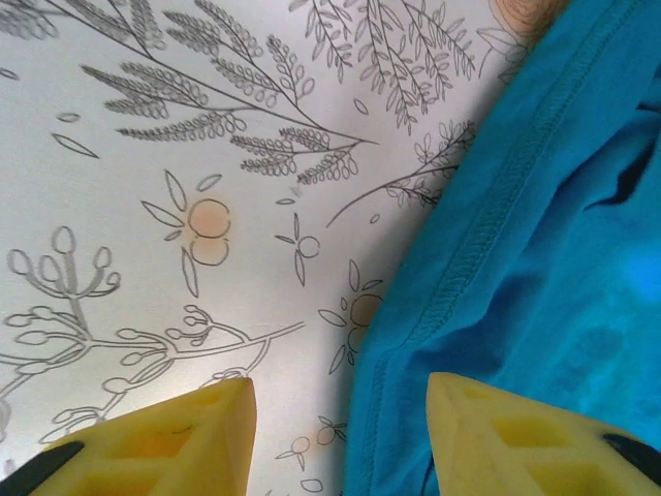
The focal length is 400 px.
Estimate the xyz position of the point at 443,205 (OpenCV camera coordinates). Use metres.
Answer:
(0.034, -0.014, 0.126)

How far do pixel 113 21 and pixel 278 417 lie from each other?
0.112 m

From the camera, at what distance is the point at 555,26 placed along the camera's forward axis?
0.448 feet

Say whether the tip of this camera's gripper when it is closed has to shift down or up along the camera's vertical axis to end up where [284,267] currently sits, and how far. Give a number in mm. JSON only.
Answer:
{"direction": "up", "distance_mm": 29}

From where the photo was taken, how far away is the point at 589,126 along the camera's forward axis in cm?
13.5

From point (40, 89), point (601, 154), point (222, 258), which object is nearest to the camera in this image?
point (40, 89)

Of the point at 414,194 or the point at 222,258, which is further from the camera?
the point at 414,194

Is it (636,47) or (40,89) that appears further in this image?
(636,47)

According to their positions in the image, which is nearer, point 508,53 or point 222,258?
point 222,258

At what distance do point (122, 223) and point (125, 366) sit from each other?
0.117 feet

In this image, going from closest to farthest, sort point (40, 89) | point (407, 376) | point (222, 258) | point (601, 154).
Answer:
1. point (40, 89)
2. point (222, 258)
3. point (407, 376)
4. point (601, 154)

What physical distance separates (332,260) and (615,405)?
7.49 inches

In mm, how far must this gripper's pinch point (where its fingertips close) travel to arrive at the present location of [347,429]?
36

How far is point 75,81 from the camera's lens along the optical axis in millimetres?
86

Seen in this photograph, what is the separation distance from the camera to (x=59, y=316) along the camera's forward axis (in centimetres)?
9.2

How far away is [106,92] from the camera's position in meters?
0.089

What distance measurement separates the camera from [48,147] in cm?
8.6

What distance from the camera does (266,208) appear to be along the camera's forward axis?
0.110m

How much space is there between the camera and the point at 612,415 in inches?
8.32

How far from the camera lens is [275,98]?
0.107m

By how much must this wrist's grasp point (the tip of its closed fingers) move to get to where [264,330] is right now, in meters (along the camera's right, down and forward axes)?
(-0.022, -0.011, 0.022)

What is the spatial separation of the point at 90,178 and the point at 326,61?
0.068 metres

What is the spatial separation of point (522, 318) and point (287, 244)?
0.290 feet

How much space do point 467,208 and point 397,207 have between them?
0.071 feet

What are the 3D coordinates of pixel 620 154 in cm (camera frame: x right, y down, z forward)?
(11.4, -3.8, 15.9)

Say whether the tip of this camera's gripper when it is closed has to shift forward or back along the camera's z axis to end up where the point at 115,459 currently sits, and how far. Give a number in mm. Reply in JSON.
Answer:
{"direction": "back", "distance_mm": 34}

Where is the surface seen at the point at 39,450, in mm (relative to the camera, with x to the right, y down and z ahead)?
(-70, 48, 94)
